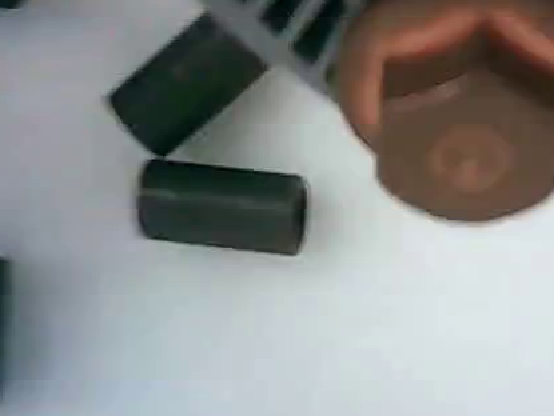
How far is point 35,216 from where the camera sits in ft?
1.160

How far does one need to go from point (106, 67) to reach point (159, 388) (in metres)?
0.180

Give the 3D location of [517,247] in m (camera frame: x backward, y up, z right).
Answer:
(-0.293, -0.019, 0.120)

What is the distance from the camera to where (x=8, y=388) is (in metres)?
0.357

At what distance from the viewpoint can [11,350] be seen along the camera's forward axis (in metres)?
0.357

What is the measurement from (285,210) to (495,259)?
0.365 ft

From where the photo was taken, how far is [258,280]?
1.063 ft

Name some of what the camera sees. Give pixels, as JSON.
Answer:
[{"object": "copper bolt", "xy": [467, 112]}]

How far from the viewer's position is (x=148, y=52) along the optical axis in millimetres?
338

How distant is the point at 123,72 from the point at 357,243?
0.517 feet

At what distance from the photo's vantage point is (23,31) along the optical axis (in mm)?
356

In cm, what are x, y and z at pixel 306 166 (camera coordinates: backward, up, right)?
(-31.9, 2.2, 1.6)

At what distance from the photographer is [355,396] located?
31.0 centimetres

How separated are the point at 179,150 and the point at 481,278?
0.174 metres

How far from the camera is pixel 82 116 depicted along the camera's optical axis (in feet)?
1.140
